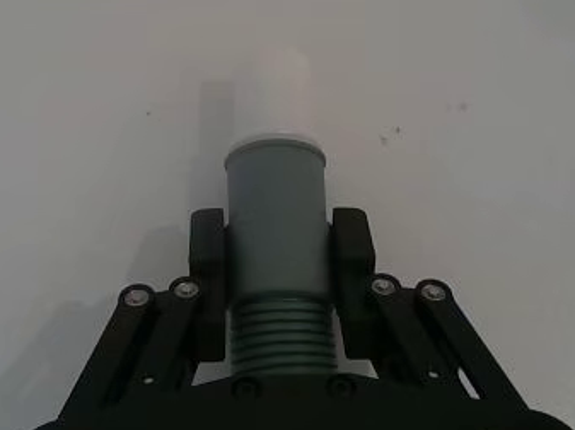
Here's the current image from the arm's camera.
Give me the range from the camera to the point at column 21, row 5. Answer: 20.7cm.
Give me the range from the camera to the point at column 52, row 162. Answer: 18.9cm.
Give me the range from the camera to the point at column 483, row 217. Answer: 19.8cm.
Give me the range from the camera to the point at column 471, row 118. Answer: 21.0cm.
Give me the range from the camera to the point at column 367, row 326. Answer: 14.8cm.
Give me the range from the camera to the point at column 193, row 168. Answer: 19.3cm.
